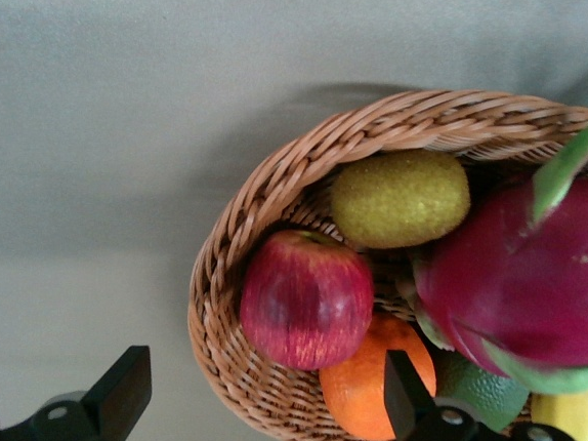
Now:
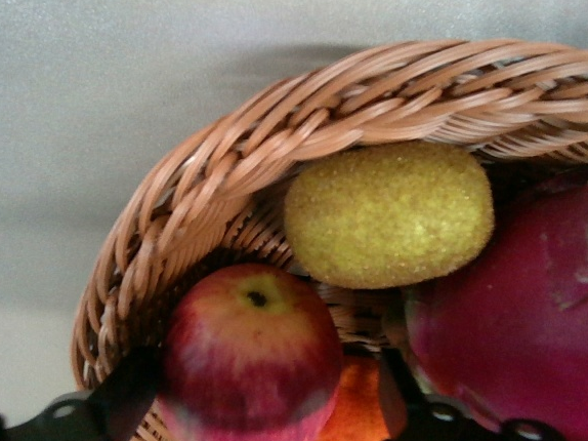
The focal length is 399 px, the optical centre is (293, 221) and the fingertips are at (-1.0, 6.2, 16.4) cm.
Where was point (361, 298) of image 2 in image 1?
[379, 268]
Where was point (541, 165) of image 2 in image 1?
[509, 165]
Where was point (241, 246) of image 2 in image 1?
[294, 224]
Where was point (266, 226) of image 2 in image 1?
[311, 211]
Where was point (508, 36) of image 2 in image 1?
[479, 80]
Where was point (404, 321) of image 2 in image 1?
[412, 275]
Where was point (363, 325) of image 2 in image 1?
[380, 289]
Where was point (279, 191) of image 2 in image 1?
[323, 184]
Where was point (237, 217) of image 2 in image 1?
[290, 205]
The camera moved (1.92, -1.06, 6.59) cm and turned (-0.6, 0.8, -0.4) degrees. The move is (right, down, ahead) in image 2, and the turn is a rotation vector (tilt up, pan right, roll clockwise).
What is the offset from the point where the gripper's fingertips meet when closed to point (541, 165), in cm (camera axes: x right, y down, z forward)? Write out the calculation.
In image 1: (509, 165)
Lens distortion: small
Without the rotation = (509, 165) rotated by (0.6, -0.8, 0.4) degrees = (503, 163)
Shift in x = 503 - 541 = -38 px
Pixels from centre = 503 - 293 = 210 px
Depth = (focal length × move right - pixels from centre × move ahead) / shift = (399 × 1.92 - 210 × 6.59) / (-38) = (766.08 - 1383.9) / (-38) = -617.82 / (-38) = 16.3 cm
Right of the camera = (x - centre x) × depth / focal length = (541 - 293) × 16.3 / 399 = 10.1 cm
Down from the camera = (y - centre y) × depth / focal length = (165 - 221) × 16.3 / 399 = -2.3 cm
Offset = (right, down, depth) - fingertips = (10.1, -2.3, 16.3) - (-1.0, 6.2, 16.4) = (11.1, -8.5, -0.1) cm
Would the fingertips close on that exact spot? no
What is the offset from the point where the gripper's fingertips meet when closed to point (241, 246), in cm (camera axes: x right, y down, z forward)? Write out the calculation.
In image 1: (294, 224)
Lens distortion: small
Without the rotation = (294, 224) rotated by (0.6, -0.8, 0.4) degrees = (288, 220)
Shift in x = 288 - 241 = 47 px
Pixels from centre = 288 - 293 = -5 px
Depth = (focal length × move right - pixels from centre × move ahead) / shift = (399 × 1.92 - (-5) × 6.59) / 47 = (766.08 - (-32.95)) / 47 = 799.03 / 47 = 17.0 cm
Right of the camera = (x - centre x) × depth / focal length = (241 - 293) × 17.0 / 399 = -2.2 cm
Down from the camera = (y - centre y) × depth / focal length = (246 - 221) × 17.0 / 399 = 1.1 cm
Offset = (right, down, depth) - fingertips = (-2.2, 1.1, 17.0) - (-1.0, 6.2, 16.4) = (-1.2, -5.1, 0.6) cm
Would the fingertips close on that exact spot? no
